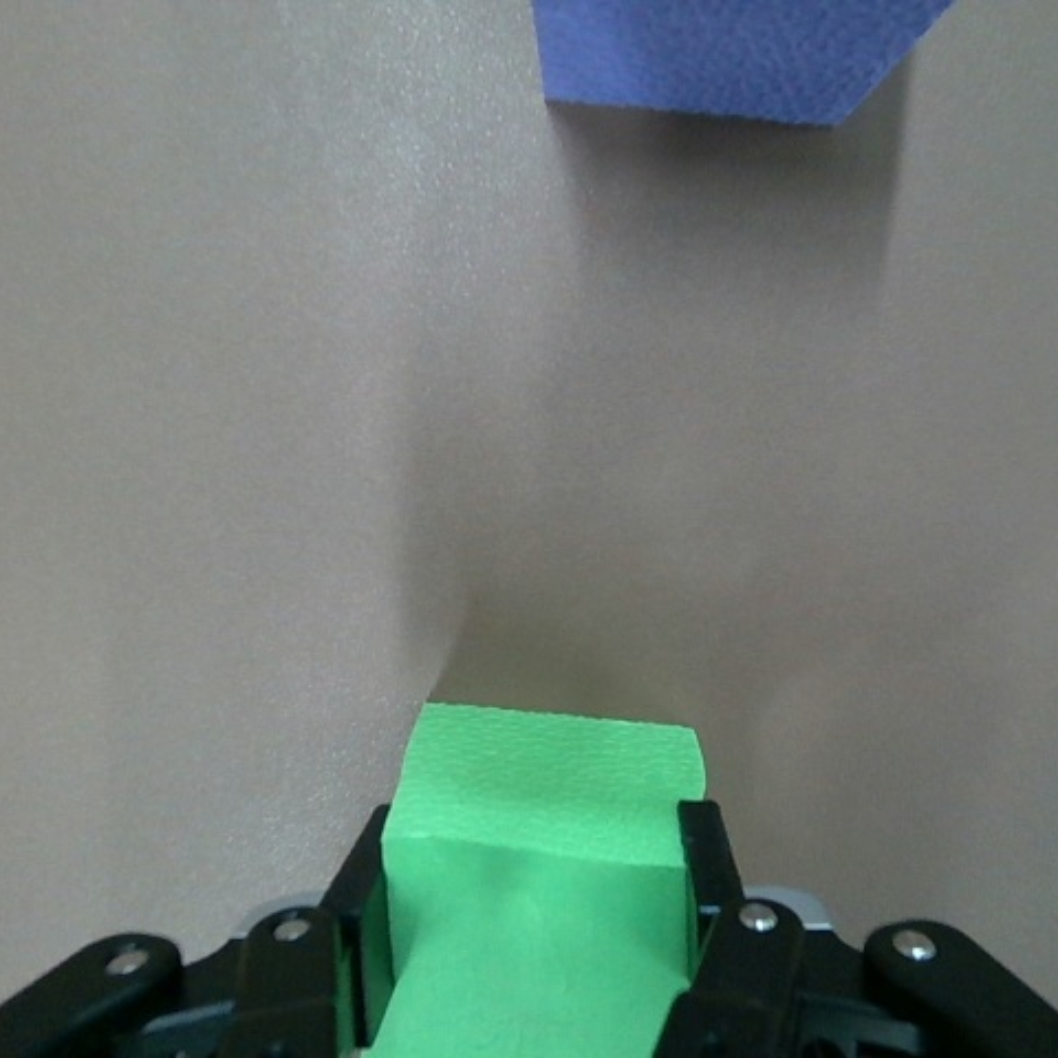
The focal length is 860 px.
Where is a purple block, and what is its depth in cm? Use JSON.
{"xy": [776, 60], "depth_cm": 14.1}
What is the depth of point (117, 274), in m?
0.17
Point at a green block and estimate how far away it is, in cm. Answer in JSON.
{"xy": [532, 838], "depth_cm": 12.9}
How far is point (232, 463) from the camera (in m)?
0.18
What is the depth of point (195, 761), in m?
0.19
